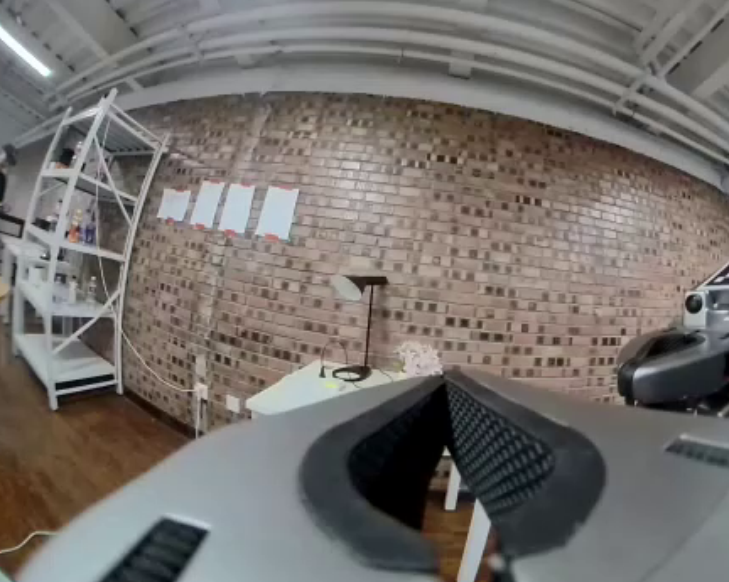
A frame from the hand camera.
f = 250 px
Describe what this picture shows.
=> A wide-angle view past a grey and black gripper shows a brick wall with four sheets of paper taped up, a white table with a desk lamp and pale flowers, a white shelving unit on the left and part of a robotic-looking device on the right.
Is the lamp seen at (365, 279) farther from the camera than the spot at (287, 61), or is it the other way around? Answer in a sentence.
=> Comparing the spot at (287, 61) and the lamp seen at (365, 279), the more distant object is the spot at (287, 61).
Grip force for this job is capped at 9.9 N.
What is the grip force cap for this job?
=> 9.9 N
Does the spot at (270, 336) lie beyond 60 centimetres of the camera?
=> Yes
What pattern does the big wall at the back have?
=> Brickwork with scattered darker bricks
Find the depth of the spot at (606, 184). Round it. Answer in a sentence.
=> The camera sees the spot at (606, 184) at a depth of 103 centimetres.
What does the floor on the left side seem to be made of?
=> It seems to be made of brown wood or a wood-look material.
